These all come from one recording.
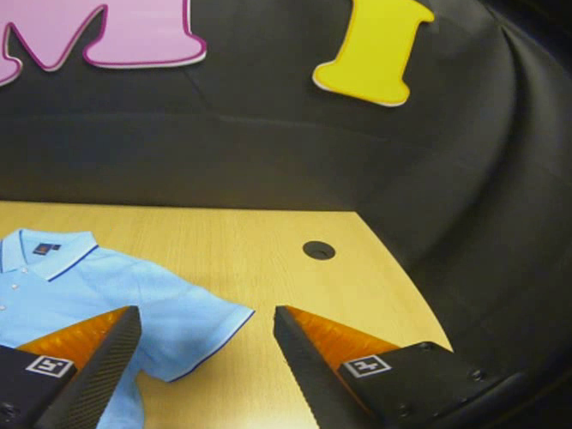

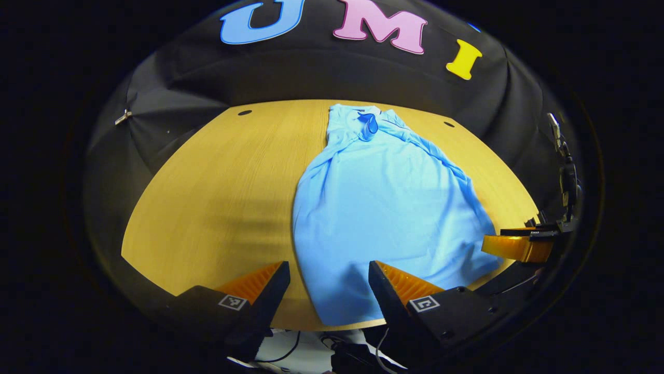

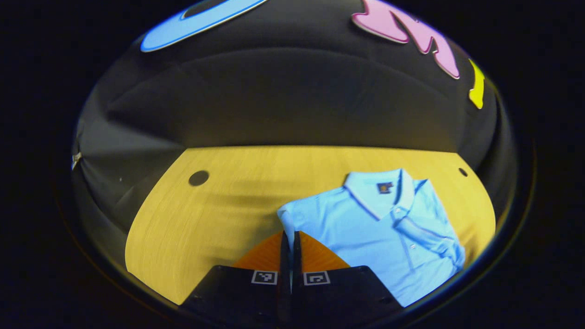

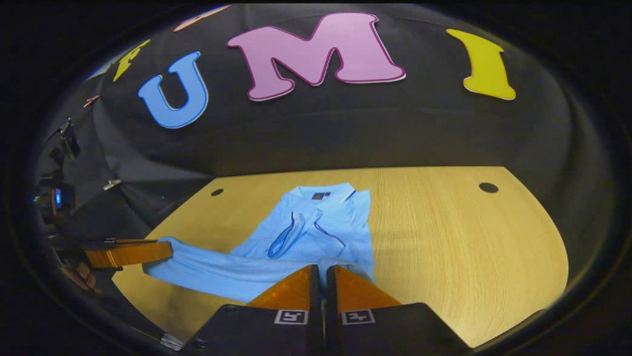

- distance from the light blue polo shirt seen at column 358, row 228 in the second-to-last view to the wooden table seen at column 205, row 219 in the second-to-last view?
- Approximately 24.6 cm
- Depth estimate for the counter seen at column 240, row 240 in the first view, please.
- Approximately 42.6 cm
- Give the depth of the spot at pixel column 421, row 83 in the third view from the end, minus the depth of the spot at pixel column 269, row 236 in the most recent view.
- 12.4 cm
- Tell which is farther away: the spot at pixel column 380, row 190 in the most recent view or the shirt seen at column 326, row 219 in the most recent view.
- The spot at pixel column 380, row 190 in the most recent view
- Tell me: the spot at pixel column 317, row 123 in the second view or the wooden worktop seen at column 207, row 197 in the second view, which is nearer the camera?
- The wooden worktop seen at column 207, row 197 in the second view
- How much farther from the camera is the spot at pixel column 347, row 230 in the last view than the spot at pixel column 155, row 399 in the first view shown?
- 18.8 cm
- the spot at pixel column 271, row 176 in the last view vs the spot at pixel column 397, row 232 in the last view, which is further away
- The spot at pixel column 271, row 176 in the last view
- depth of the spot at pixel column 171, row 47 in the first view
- Approximately 23.7 cm
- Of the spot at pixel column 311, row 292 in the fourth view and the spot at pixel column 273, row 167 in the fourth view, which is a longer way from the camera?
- The spot at pixel column 273, row 167 in the fourth view
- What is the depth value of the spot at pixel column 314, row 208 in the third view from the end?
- Approximately 21.1 cm
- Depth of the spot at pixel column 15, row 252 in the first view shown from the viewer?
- Approximately 22.8 cm
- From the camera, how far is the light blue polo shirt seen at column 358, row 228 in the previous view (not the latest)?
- Approximately 19.6 cm
